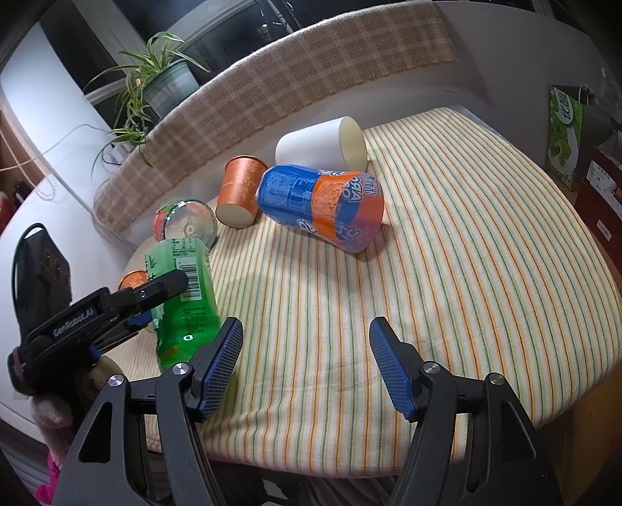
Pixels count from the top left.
To crop away whatever lies beyond the blue-orange cup at 340,208, on the side opposite the potted plant, which edge of the image would you trim, right or left?
right
After rotating the image a quarter turn to the left, would the blue-orange cup at 340,208 sit below or above the potted plant?
above
Assuming identical actual sizes, which would cover fewer pixels: the potted plant or the white cup at 333,144?
the potted plant
For a grab at the centre of this view, which way should the robot correct to get the cloth at 482,267, right or left?
right
Which of the blue-orange cup at 340,208 or the potted plant would a ball rolled straight from the camera at constant speed hit first, if aimed at each in turn?
the blue-orange cup
